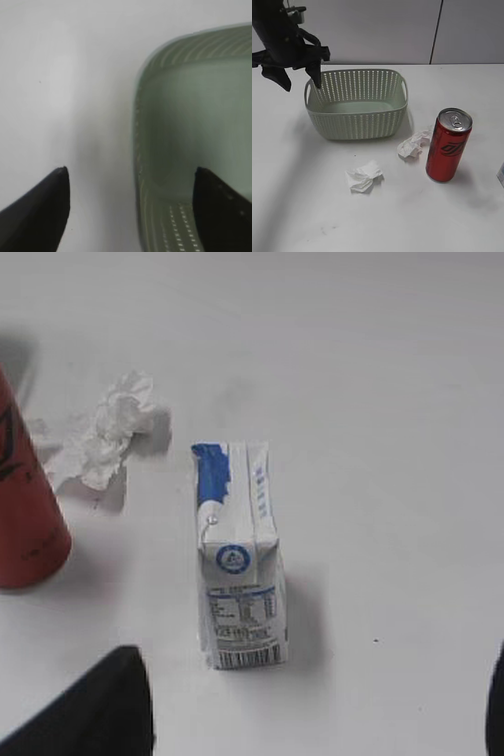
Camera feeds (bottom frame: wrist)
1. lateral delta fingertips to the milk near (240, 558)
33mm left
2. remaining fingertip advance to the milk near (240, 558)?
158mm
